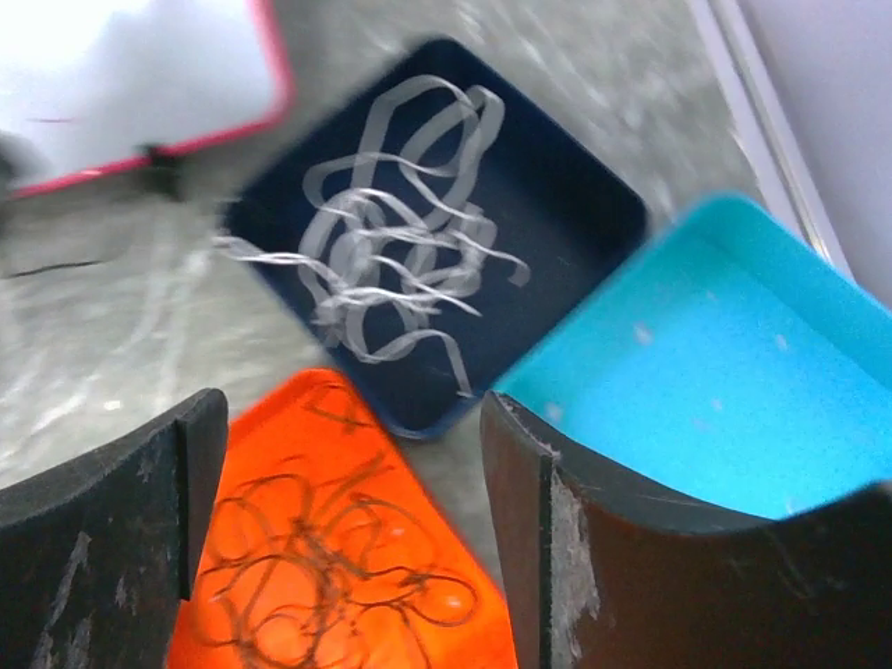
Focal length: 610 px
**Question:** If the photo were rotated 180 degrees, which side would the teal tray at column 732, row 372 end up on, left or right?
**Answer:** left

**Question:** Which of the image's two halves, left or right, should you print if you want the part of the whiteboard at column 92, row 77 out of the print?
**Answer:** right

